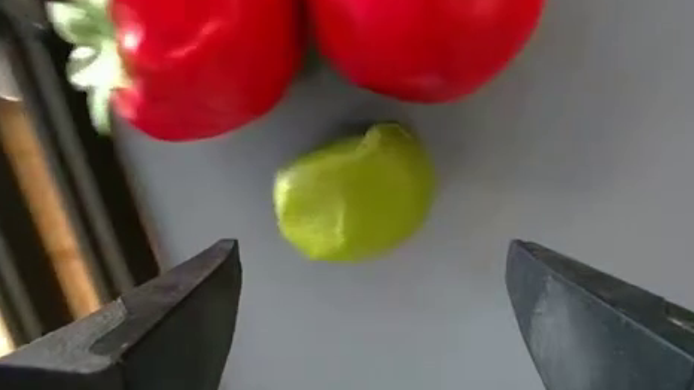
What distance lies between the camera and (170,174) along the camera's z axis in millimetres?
207

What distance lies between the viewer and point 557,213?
7.14 inches

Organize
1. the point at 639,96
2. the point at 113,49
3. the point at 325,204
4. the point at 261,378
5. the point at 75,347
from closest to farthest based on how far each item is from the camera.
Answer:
the point at 75,347, the point at 113,49, the point at 325,204, the point at 639,96, the point at 261,378

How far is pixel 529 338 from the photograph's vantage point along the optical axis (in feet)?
0.327

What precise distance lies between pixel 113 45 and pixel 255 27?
3.7cm

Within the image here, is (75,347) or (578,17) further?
(578,17)

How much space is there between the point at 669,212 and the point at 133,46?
18.2 cm

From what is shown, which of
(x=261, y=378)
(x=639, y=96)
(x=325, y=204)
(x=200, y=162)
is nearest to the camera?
(x=325, y=204)

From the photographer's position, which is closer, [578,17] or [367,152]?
[367,152]

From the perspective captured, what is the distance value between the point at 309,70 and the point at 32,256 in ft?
0.503

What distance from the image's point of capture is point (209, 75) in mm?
123

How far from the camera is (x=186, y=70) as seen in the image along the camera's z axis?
120 millimetres

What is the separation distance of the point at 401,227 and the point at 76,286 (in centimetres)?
16.5

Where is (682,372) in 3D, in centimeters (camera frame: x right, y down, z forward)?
(4.2, 2.2, 6.2)

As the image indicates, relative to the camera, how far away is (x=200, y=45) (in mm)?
118

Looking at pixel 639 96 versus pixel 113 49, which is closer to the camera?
pixel 113 49

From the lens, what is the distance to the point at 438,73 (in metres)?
0.123

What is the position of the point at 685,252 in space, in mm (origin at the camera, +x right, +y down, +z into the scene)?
(122, 20, 177)

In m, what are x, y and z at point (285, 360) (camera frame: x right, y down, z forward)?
(-0.029, 0.076, 0.224)

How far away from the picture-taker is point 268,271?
0.698 ft

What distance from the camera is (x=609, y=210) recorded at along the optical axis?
0.582 feet

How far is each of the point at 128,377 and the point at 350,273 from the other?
0.147m
